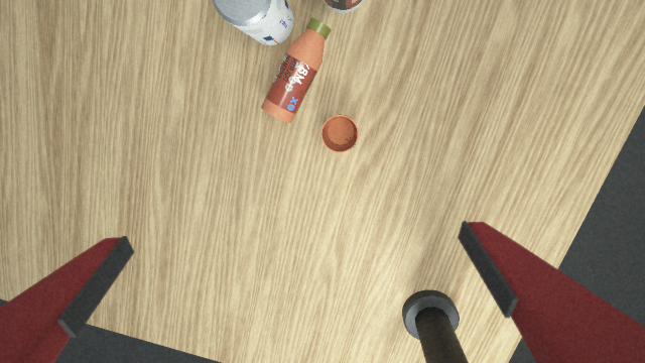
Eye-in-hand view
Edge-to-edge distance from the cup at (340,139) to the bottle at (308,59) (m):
0.043 m
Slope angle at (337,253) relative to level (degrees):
0 deg
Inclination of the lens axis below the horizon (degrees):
74 deg
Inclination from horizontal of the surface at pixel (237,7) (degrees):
0 deg
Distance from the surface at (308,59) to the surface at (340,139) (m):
0.120 m
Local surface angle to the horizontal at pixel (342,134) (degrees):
0 deg
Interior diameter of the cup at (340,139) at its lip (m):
0.048 m
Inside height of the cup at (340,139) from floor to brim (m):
0.038 m
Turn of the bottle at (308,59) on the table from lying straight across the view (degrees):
61 deg
